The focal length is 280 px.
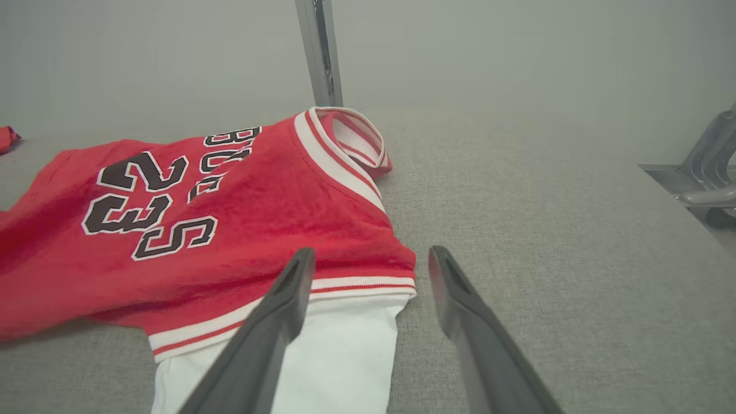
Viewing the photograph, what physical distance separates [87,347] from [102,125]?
2.747 ft

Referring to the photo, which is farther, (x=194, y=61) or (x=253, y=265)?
(x=194, y=61)

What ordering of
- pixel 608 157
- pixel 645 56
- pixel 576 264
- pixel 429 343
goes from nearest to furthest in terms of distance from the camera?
1. pixel 429 343
2. pixel 576 264
3. pixel 608 157
4. pixel 645 56

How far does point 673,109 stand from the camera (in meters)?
0.637

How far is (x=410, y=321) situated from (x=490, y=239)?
87 millimetres

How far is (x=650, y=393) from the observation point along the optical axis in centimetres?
13.6

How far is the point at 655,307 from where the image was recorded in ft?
0.540

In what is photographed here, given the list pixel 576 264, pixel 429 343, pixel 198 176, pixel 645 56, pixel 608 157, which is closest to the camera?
pixel 429 343

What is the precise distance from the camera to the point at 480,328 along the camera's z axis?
69mm

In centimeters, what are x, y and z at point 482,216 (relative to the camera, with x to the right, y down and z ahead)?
(9.0, -1.0, 22.2)

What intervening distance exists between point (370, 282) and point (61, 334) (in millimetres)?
201

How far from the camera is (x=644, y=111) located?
647 mm

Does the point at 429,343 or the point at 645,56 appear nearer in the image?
the point at 429,343

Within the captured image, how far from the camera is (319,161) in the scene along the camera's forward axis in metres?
0.182

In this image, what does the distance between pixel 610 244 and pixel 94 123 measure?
1063mm

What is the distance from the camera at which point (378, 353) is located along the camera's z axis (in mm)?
152

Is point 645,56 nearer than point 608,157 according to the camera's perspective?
No

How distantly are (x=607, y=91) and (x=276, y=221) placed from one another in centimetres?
81.0

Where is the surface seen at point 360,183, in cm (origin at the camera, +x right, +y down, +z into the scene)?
(-0.5, -3.0, 18.5)

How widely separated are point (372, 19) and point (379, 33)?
29 millimetres

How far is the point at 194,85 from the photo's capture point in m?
0.649

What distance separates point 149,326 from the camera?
6.33 inches

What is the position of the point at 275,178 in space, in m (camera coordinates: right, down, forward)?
(-0.061, -0.034, 0.186)
